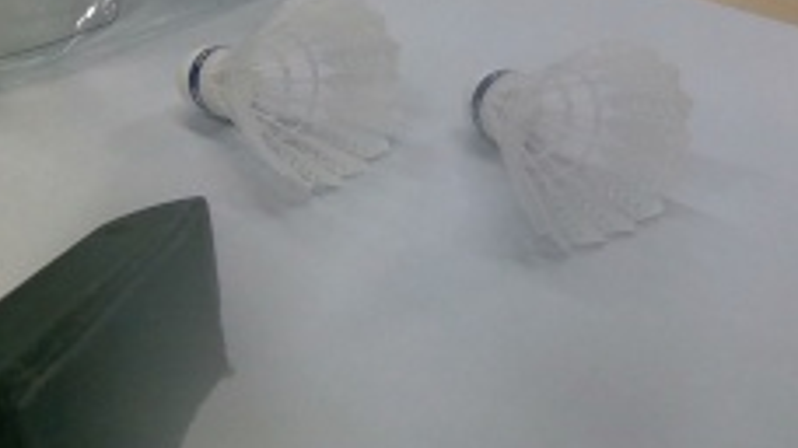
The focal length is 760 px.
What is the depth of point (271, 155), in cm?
25.6
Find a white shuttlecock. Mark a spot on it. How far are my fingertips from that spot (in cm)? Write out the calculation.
Where the fingertips would meet: at (570, 232), depth: about 11.2 cm
White shuttlecock: at (610, 152), depth: about 25.9 cm
Ahead = object depth - fingertip depth = 25.9 - 11.2 = 14.7 cm
Right of the fingertips: about 2.6 cm
Down from the fingertips: about -1.6 cm
Straight-line distance = sqrt(ahead^2 + right^2 + down^2) = sqrt(14.7^2 + 2.6^2 + (-1.6)^2) = 15.0 cm
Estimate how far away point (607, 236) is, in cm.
23.4
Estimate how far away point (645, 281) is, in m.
0.219
